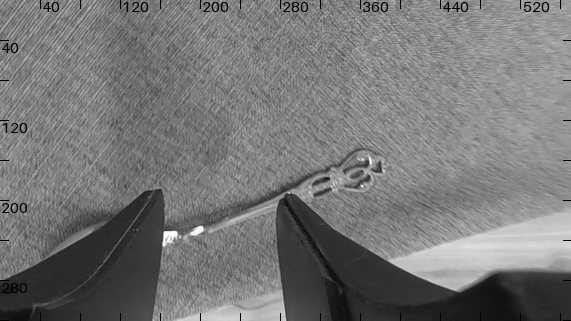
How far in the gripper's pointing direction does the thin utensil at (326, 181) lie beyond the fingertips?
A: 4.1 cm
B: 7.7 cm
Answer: A
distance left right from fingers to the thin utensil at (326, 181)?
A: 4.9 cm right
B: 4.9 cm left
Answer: A
